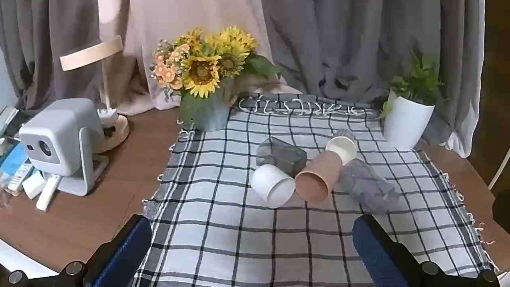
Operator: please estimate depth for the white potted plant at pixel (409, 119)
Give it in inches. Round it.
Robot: 22 inches
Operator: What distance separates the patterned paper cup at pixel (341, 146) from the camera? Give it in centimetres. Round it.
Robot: 53 centimetres
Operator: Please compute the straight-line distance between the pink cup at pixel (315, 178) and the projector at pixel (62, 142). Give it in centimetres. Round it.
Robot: 50 centimetres
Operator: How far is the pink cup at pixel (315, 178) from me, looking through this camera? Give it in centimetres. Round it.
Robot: 46 centimetres
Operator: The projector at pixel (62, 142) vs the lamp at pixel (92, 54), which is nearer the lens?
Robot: the projector
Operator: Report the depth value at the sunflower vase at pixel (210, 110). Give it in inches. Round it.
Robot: 25 inches
